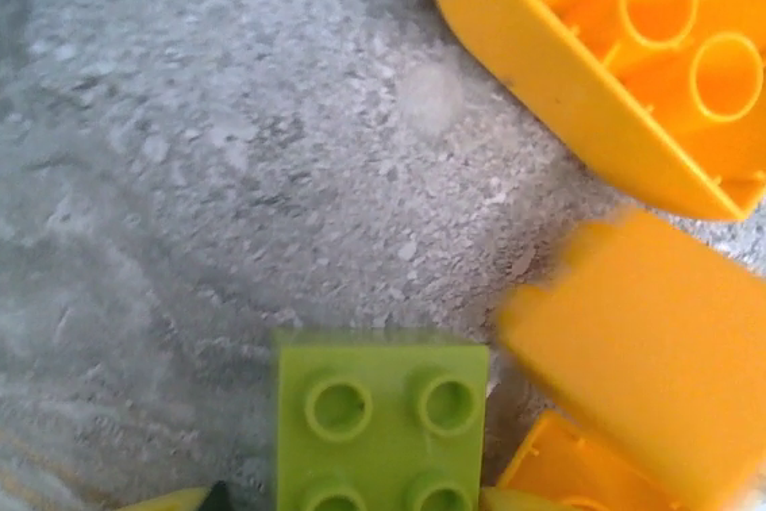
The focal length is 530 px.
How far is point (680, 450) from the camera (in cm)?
7.8
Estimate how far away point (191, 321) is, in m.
0.090
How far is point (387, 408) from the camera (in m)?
0.077
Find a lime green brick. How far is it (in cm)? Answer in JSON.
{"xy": [380, 437], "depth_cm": 7.7}
